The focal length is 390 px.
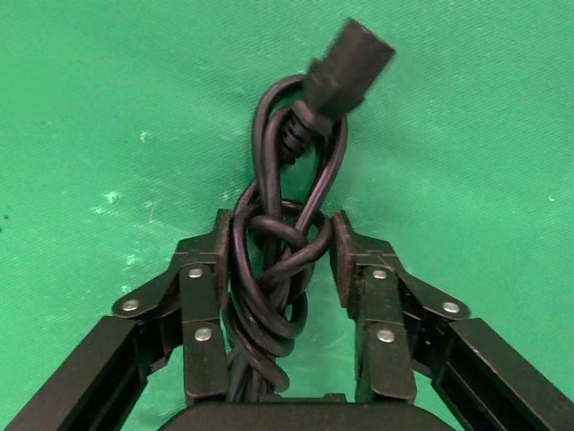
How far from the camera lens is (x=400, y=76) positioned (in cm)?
18.0

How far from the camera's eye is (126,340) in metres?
0.096

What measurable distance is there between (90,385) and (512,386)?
9.3cm

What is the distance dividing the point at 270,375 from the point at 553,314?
6.07 inches

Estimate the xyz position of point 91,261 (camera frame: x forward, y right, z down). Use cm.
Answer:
(17.4, -9.1, 2.1)

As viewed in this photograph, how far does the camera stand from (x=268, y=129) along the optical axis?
0.155m

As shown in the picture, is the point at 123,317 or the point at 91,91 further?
the point at 91,91

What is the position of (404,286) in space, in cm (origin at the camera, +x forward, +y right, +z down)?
(12.4, 3.6, 2.2)

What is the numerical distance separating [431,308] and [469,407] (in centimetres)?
2.6

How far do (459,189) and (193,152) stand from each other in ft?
0.415

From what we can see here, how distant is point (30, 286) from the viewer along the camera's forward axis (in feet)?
0.567

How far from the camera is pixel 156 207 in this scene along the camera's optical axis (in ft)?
0.573

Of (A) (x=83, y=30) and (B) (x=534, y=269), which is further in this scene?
(B) (x=534, y=269)

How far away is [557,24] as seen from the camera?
0.187 m

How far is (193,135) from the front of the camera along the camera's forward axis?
0.172m

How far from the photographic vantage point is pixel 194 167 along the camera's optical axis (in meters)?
0.174

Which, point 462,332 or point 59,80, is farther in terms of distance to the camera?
point 59,80

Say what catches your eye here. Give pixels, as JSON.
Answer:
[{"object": "power cord", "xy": [281, 259]}]
